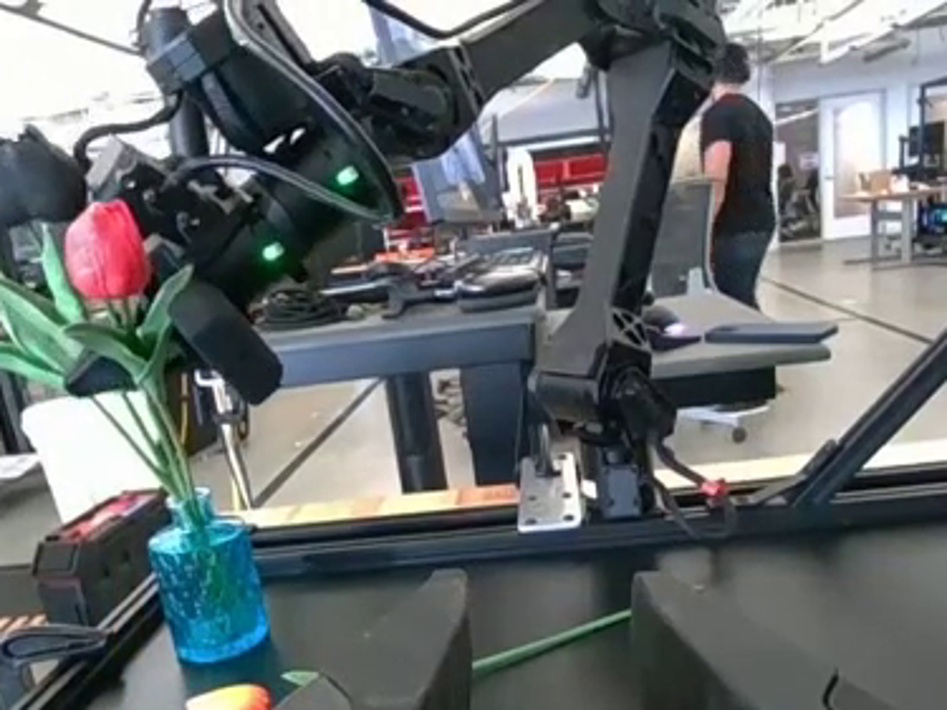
### Seen through the front of a slide of this image, which side holds the blue vase, right or left?
(A) left
(B) right
A

### To move the blue vase to the centre of the picture, should it be slid left or right?
(A) left
(B) right
B

